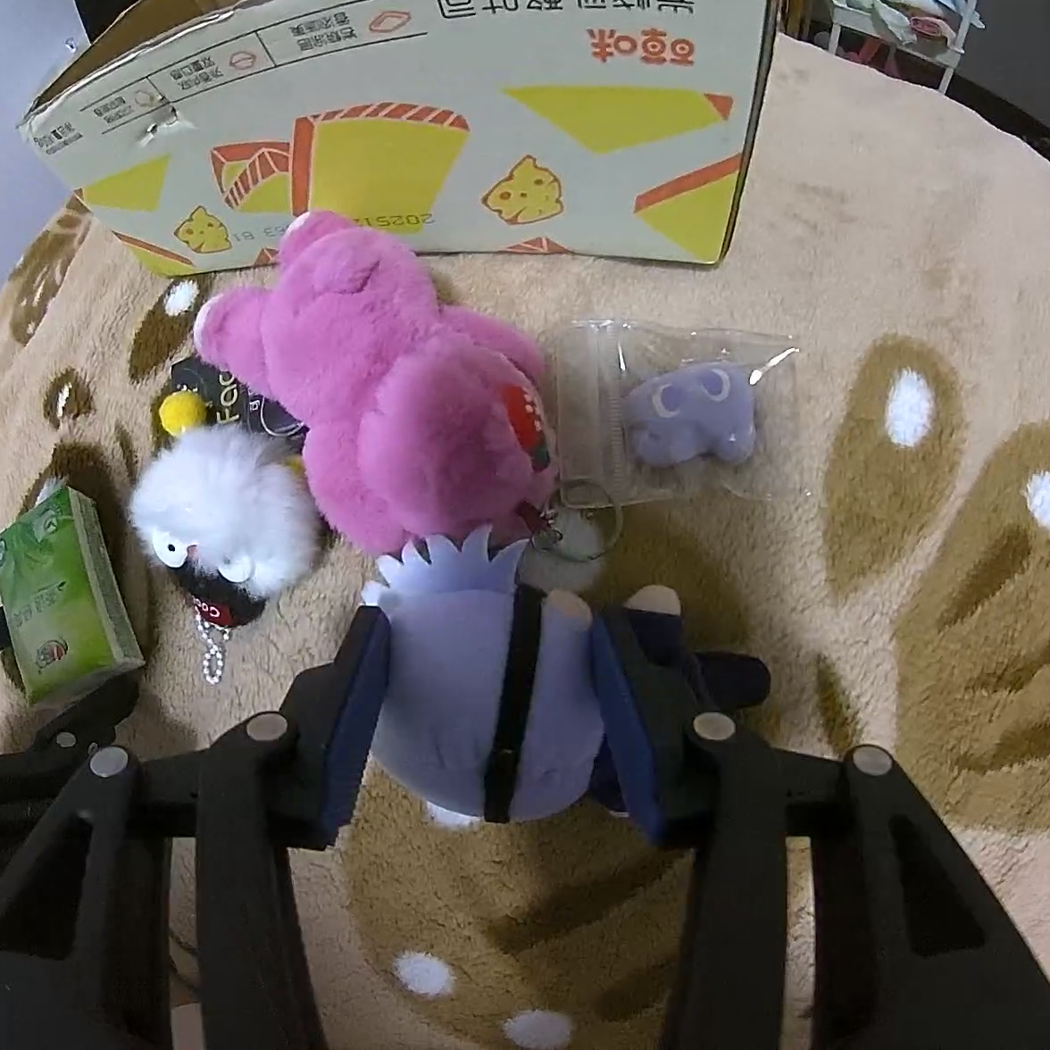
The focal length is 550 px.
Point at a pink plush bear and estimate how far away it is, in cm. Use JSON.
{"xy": [395, 399], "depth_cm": 12.8}
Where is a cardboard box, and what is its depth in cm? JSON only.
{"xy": [449, 131], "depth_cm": 12.8}
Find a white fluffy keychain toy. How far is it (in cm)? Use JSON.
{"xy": [226, 515], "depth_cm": 13.7}
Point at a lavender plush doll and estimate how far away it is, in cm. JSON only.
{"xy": [485, 694], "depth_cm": 10.5}
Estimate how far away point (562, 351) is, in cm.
16.9
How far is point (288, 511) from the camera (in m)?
0.145
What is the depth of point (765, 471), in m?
0.149
